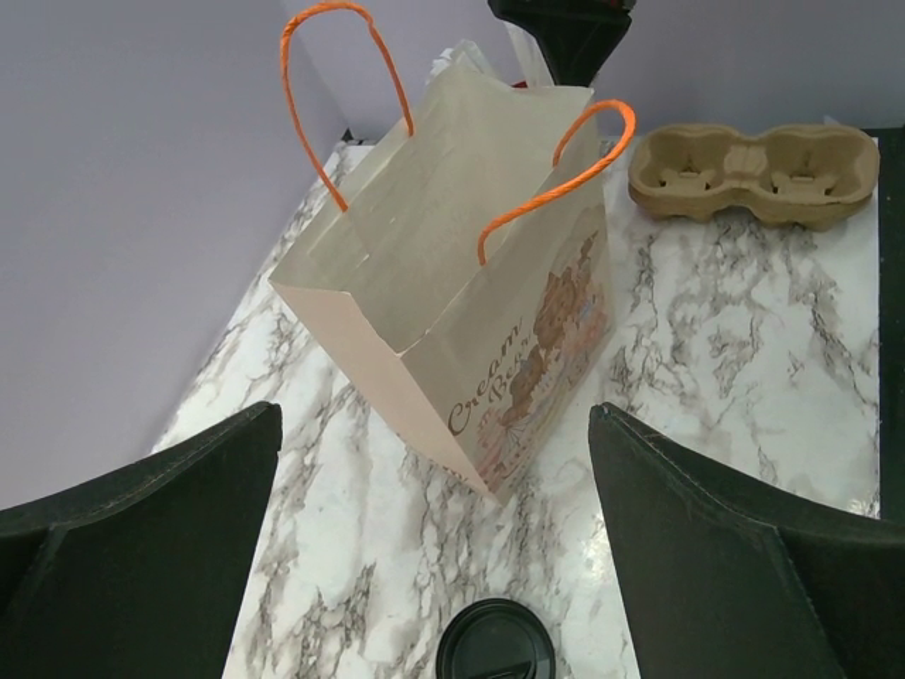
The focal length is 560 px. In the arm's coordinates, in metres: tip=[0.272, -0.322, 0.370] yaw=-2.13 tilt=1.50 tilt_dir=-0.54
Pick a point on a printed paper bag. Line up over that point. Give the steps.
Printed paper bag: at (447, 279)
Spot straight below the gripper: (584, 628)
Offset right in the picture ~ -0.065 m
Offset up in the picture ~ 0.251 m
Picture right, in the arm's axes = (cos(yaw), sin(yaw)) = (cos(-2.13), sin(-2.13)) = (-0.531, -0.848)
Picture up, in the arm's axes = (-sin(yaw), cos(yaw)) = (0.848, -0.531)
Move = offset right * picture right + offset up * picture up = -0.065 * (-0.531, -0.848) + 0.251 * (0.848, -0.531) = (0.247, -0.078) m
Goal = tip + move = (0.272, -0.322) + (0.247, -0.078) = (0.519, -0.400) m
Distance to move = sqrt(0.247**2 + (-0.078)**2) = 0.259 m
Lined up before the move (within 0.02 m)? 0.259 >= 0.02, so no
